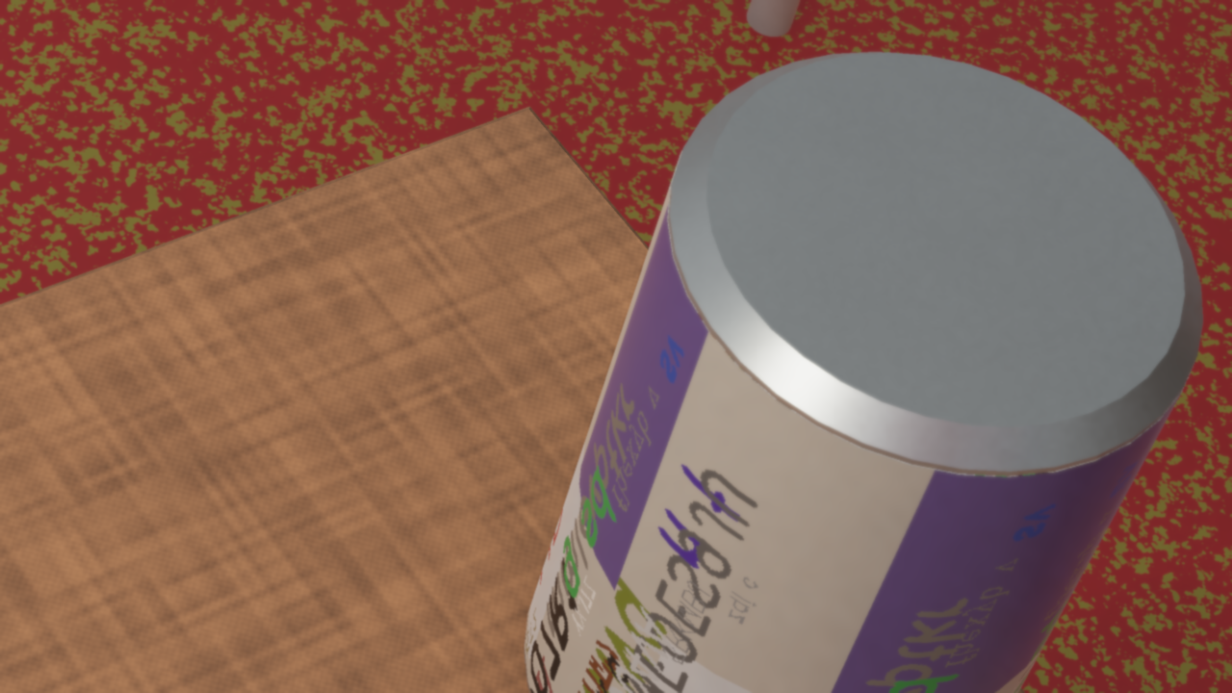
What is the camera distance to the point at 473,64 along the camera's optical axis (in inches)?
76.04

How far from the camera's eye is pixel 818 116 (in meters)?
0.445

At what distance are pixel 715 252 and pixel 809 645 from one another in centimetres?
5.9

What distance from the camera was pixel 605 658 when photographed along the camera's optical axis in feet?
1.559

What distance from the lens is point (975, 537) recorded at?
0.428m

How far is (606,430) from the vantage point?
462 mm

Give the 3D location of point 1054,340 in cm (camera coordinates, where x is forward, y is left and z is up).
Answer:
(42.8, -5.7, 0.1)

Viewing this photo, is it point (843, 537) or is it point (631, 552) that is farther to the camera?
point (631, 552)

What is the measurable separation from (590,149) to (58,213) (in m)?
0.315

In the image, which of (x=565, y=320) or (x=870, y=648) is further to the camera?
(x=565, y=320)

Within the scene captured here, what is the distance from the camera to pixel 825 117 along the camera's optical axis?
0.445m

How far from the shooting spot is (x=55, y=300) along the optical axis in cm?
53.9

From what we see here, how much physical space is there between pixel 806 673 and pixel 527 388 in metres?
0.112

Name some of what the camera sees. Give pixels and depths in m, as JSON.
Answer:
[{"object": "can", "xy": [867, 393], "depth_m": 0.415}]

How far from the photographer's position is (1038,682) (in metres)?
1.727

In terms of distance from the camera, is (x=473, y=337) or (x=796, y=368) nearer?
(x=796, y=368)

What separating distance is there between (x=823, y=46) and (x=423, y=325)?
1472 mm

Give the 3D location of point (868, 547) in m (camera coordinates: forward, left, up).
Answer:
(0.429, -0.033, -0.026)
